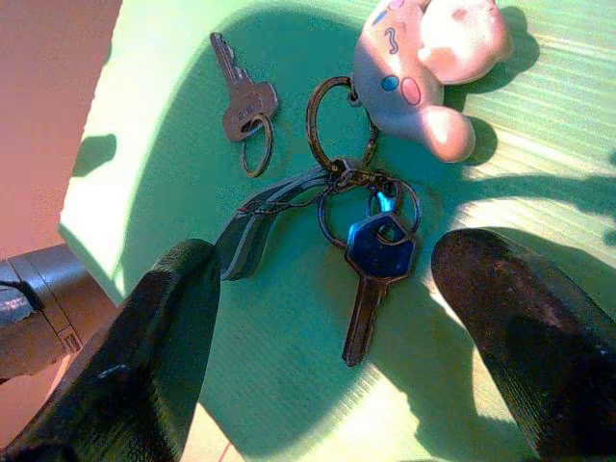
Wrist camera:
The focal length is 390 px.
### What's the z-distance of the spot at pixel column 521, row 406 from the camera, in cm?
7.4 cm.

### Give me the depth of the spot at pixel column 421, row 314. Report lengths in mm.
107 mm.

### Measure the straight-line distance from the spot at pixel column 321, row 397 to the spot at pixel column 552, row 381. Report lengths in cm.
7.1 cm.

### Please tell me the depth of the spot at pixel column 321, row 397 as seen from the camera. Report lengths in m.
0.119 m.

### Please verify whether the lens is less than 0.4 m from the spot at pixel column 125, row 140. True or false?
True.

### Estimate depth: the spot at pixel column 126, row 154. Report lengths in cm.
20.9 cm.

